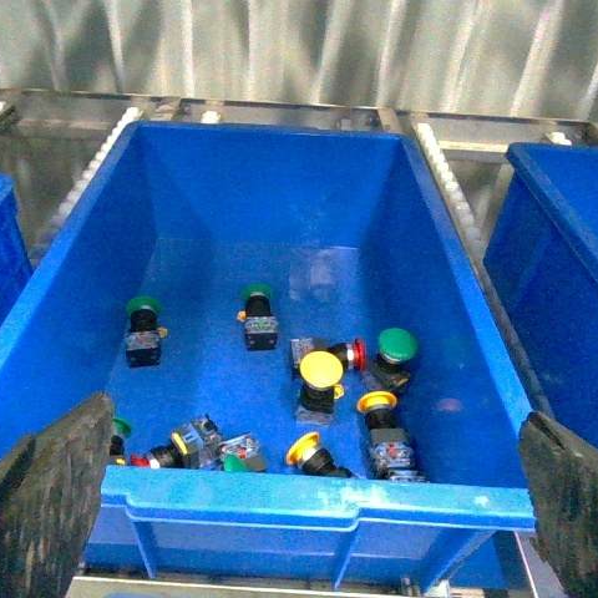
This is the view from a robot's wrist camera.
Operator: which one is more distant the yellow button at [320, 370] or the red button at [355, 355]
Robot: red button
Operator: Is the breadth of the yellow button at [320, 370] smaller than 20 mm? Write 1 for yes and 0 for no.
Robot: 0
Operator: Please compute the straight-line distance between the yellow button at [320, 370] and the red button at [355, 355]. Report lengths in millimeters. Digits only.
Robot: 99
